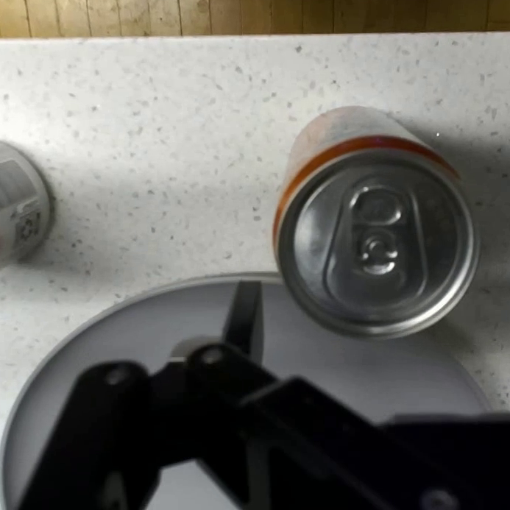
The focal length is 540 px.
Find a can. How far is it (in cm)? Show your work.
Position in the image: (374, 236)
Edge pixels: (279, 202), (478, 250)
Apparent size = √((478 - 279)² + (250 - 202)²) = 205 px
True size ≈ 5.6 cm
Distance from the camera = focal length × true size / apparent size = 540 × 5.6 / 205 = 14.8 cm
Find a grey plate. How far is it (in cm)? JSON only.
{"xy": [397, 376], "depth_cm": 27.4}
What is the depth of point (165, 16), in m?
1.026
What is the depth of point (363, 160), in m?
0.140
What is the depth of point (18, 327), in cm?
27.1
